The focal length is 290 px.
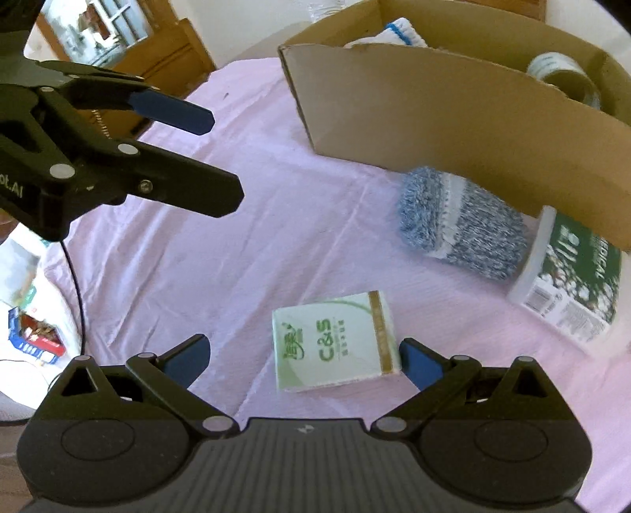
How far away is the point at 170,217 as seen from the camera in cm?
25.6

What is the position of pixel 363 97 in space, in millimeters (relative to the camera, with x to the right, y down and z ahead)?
(38, -114, 166)

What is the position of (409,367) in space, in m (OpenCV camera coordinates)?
(0.048, 0.043, 0.123)

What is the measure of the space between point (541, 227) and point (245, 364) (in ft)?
0.624

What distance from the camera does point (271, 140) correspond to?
27.6 centimetres

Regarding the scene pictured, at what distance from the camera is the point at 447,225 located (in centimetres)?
14.3

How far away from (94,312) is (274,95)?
0.327 meters

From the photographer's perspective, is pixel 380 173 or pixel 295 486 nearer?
pixel 295 486

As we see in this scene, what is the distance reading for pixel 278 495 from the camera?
3.5 centimetres

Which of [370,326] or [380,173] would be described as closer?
[370,326]

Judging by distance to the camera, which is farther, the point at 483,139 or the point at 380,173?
the point at 380,173

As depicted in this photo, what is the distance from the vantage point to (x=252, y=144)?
0.924ft

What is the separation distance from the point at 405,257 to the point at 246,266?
109mm

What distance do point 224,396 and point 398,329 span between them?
0.361ft

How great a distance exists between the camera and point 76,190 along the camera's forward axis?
54 mm

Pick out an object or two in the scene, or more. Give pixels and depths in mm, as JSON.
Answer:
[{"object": "pocket tissue pack", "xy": [335, 343], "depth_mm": 143}]

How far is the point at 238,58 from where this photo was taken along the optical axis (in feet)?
1.610

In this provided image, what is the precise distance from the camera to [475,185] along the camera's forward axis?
14.7cm
